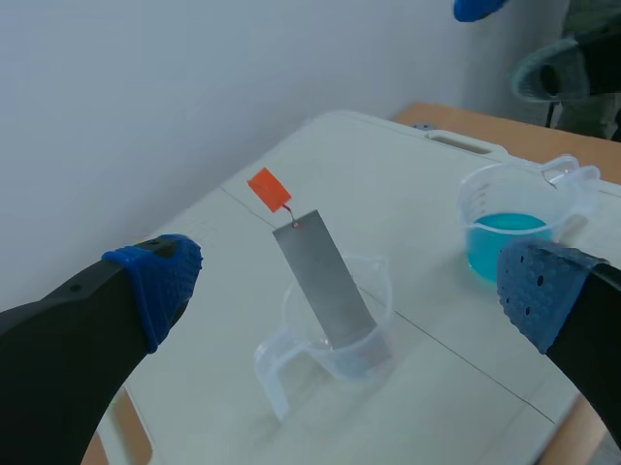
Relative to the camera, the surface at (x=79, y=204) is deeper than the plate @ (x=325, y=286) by twenty-nine centimetres.
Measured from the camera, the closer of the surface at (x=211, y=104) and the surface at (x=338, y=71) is the surface at (x=211, y=104).
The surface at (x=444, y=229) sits forty-four centimetres from the camera.
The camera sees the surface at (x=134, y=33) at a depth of fifty-seven centimetres.
